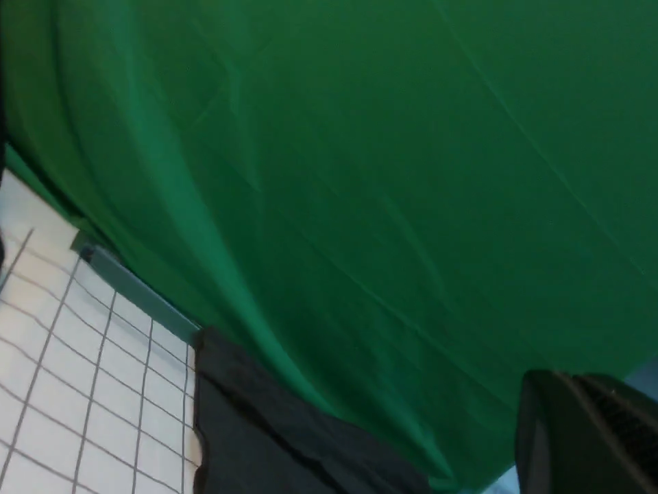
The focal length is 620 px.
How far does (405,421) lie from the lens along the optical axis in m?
0.819

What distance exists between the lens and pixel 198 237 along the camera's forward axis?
64.9cm

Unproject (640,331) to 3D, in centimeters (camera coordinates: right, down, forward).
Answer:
(38.2, 10.3, 75.4)

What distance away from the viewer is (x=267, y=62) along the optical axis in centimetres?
60.0

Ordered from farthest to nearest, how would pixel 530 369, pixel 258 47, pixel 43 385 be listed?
pixel 530 369, pixel 258 47, pixel 43 385

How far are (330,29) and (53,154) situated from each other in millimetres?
287

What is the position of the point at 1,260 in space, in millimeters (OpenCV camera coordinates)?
(-234, 10, 450)

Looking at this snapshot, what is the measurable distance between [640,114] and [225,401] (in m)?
0.509

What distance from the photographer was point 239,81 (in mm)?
607

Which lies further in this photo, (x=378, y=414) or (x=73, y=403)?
(x=378, y=414)

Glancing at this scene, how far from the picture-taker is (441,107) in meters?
0.632

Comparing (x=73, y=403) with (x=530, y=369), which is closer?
(x=73, y=403)

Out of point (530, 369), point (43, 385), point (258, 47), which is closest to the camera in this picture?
point (43, 385)

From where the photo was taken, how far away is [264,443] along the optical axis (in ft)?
1.942

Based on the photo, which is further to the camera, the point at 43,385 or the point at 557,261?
the point at 557,261

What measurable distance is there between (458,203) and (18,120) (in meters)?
0.445

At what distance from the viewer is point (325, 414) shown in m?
0.746

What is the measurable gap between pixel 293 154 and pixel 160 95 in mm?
141

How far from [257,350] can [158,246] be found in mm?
171

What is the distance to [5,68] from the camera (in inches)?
22.42

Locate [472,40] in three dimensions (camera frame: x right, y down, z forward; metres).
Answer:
(0.140, -0.202, 0.606)

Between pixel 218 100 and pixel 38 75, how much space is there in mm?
162

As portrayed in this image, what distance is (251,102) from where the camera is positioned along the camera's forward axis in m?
0.617
